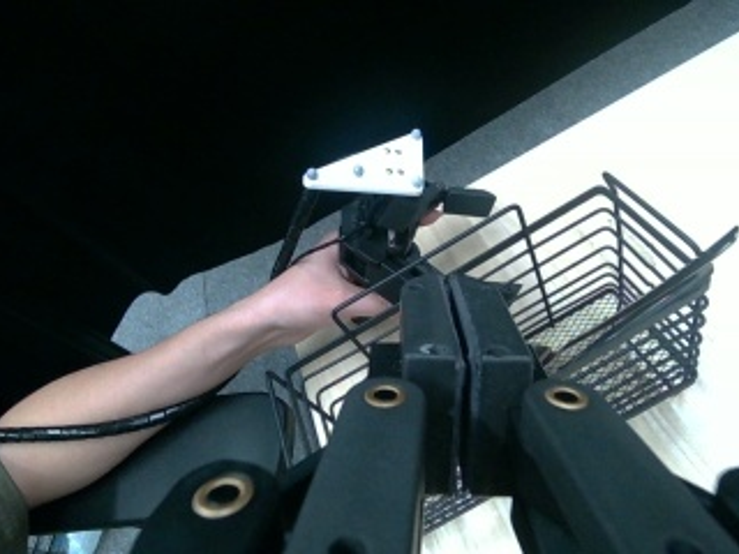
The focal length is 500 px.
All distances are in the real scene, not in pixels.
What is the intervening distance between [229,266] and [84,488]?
114.2 cm

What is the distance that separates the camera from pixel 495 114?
4.310 ft

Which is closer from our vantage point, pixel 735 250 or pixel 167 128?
pixel 735 250

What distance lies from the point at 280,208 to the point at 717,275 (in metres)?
1.122

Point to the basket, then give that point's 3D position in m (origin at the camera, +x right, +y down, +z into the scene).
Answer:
(599, 301), at (0.170, 0.018, 0.363)

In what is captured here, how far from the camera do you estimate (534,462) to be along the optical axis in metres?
0.069

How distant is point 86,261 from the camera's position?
1269 millimetres

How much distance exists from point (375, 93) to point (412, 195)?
91.9 cm

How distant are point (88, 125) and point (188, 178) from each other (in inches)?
8.86

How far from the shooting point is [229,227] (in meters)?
1.332

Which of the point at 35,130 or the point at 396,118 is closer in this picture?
the point at 35,130

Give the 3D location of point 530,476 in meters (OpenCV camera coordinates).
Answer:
(0.023, 0.029, 0.071)

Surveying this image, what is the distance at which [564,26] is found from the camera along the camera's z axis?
117.5 centimetres

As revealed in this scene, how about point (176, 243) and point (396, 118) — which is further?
point (176, 243)

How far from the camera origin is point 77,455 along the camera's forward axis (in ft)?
1.269

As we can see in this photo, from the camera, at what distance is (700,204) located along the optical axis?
14.58 inches

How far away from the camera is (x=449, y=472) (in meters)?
0.081

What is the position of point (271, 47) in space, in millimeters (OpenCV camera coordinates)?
(-193, -455, 1000)
